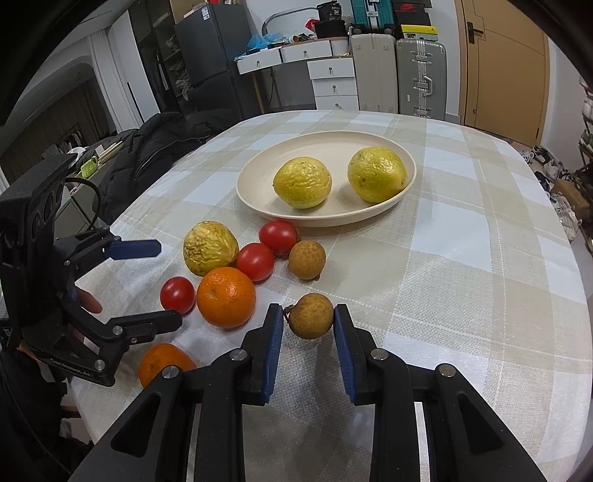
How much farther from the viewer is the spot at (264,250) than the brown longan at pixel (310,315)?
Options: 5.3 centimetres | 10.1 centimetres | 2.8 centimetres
5.3 centimetres

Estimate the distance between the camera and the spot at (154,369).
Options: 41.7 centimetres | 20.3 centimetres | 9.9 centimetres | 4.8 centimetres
9.9 centimetres

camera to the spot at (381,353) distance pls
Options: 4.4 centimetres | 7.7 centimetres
7.7 centimetres

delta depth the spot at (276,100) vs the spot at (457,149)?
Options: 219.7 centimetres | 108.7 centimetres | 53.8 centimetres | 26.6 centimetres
219.7 centimetres

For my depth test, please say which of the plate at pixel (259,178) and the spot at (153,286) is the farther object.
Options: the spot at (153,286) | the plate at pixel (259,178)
the plate at pixel (259,178)

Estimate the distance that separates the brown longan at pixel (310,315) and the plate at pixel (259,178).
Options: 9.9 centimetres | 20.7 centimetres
20.7 centimetres

